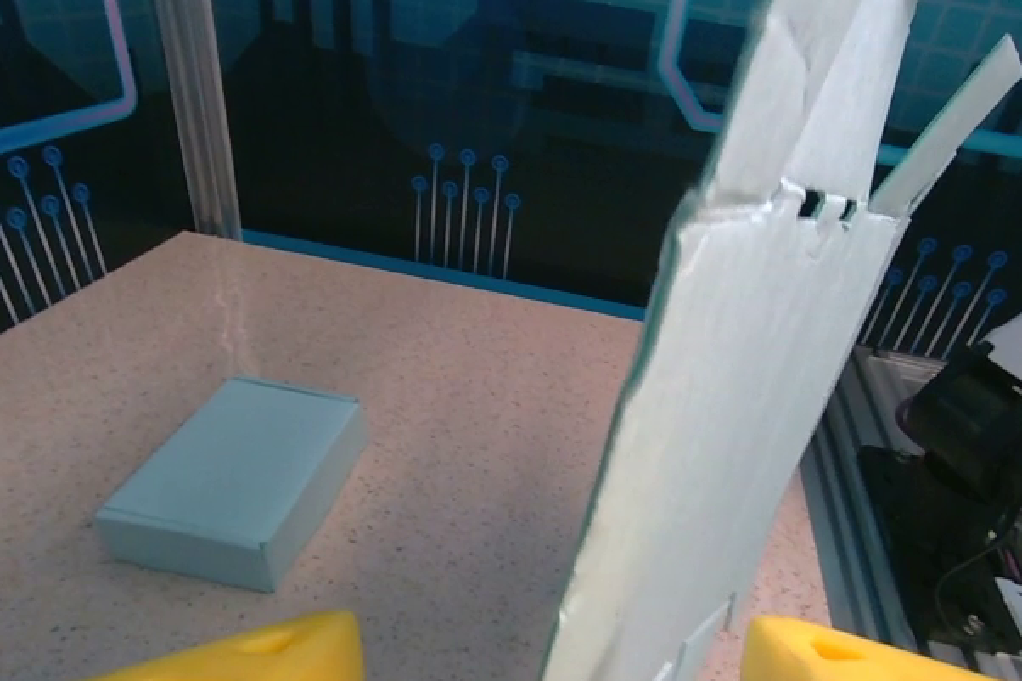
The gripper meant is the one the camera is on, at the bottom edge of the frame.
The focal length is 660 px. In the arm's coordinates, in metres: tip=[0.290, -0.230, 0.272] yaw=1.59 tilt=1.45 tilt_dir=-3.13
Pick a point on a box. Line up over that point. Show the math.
Box: pixel (231, 496)
Going straight down, the gripper lands at: (552, 649)
Gap right in the picture ≈ -0.175 m
Gap up in the picture ≈ 0.238 m
Picture right, in the arm's axes = (cos(yaw), sin(yaw)) = (cos(1.59), sin(1.59)) = (-0.019, 1.000)
Picture up, in the arm's axes = (-sin(yaw), cos(yaw)) = (-1.000, -0.019)
Move = gap right × picture right + gap up × picture up = -0.175 × (-0.019, 1.000) + 0.238 × (-1.000, -0.019) = (-0.235, -0.180) m
Target = tip + move = (0.290, -0.230) + (-0.235, -0.180) = (0.055, -0.410) m
Distance to move = √((-0.235)² + (-0.180)²) = 0.296 m
Lined up before moving (within 0.02 m)? 0.296 ≥ 0.02, so no
